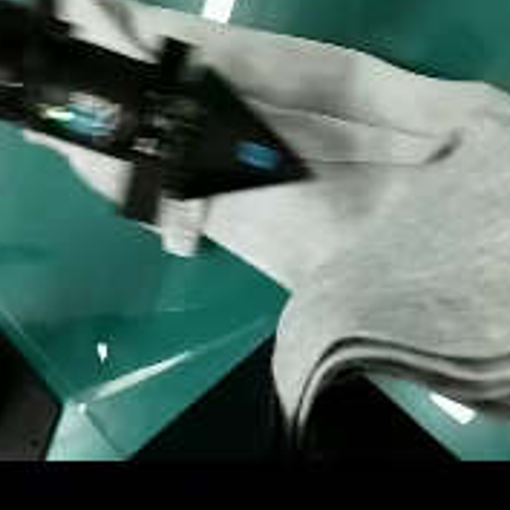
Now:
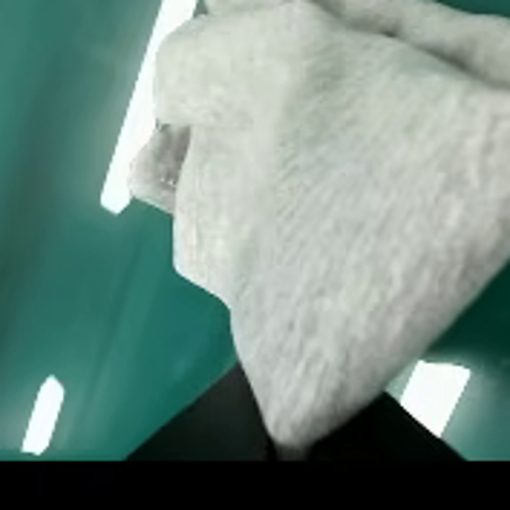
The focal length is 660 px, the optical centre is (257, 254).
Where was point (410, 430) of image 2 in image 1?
on the gripper
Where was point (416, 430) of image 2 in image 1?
on the gripper
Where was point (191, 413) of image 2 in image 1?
on the gripper
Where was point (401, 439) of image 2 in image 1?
on the gripper
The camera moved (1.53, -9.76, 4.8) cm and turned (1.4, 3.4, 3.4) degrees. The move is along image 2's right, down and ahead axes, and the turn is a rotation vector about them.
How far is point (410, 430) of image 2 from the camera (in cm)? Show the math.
In image 1: it moves with the camera, so can't triangulate
Depth by eye ≈ 11.1 cm
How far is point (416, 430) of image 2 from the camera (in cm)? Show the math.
In image 1: it moves with the camera, so can't triangulate
Depth by eye ≈ 11.1 cm
